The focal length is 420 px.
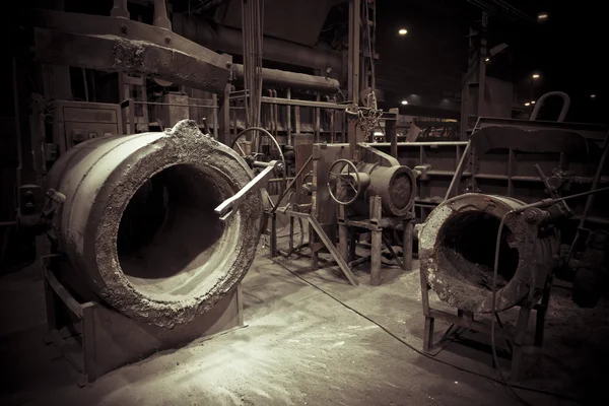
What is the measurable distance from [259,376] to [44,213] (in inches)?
80.4

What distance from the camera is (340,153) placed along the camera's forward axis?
5.69m

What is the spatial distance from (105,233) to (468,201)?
8.32ft

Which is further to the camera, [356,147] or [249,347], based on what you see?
[356,147]

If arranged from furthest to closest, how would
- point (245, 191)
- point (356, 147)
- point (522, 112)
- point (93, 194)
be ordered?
point (522, 112)
point (356, 147)
point (245, 191)
point (93, 194)

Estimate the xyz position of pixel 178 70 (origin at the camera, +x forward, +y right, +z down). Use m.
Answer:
(3.30, -1.00, -1.05)

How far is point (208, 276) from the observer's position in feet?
11.5

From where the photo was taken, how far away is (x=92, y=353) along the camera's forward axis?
116 inches

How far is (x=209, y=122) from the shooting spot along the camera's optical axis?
8047mm

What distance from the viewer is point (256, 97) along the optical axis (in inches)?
235

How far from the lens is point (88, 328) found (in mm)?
2895

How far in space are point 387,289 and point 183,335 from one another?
8.15ft

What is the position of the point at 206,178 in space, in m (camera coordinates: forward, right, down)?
(3.43, -0.81, -0.20)

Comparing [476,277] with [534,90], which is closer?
[476,277]

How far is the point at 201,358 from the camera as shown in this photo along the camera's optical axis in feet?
10.7

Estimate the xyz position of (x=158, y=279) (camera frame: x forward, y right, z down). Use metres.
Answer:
(3.60, -1.26, 0.66)

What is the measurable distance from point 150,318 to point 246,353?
0.82m

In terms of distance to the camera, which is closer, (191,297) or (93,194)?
(93,194)

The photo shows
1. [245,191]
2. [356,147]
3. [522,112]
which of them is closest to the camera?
[245,191]

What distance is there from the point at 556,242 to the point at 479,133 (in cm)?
118

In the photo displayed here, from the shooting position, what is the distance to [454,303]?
121 inches

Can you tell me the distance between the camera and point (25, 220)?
124 inches

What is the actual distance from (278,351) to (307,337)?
0.35 metres
